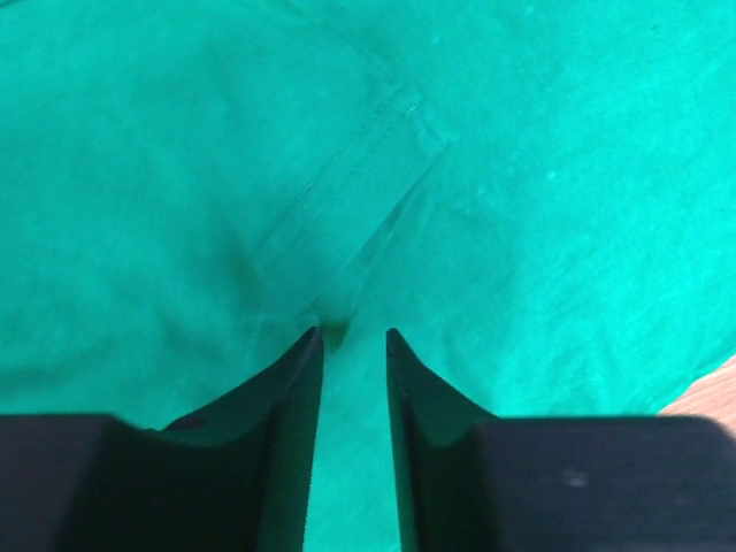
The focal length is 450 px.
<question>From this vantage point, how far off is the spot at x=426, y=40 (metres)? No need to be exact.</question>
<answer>Around 0.14 m.</answer>
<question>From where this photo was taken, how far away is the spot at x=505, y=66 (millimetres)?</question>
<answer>I'd say 144 mm.</answer>
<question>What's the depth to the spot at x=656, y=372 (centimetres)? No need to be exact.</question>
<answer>The spot at x=656, y=372 sits about 22 cm away.</answer>
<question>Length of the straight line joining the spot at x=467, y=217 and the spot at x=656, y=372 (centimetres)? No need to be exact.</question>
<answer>14 cm or so.</answer>
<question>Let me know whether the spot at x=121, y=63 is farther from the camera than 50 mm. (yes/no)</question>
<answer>yes</answer>
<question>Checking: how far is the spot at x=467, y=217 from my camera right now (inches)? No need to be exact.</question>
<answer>Depth: 6 in.</answer>
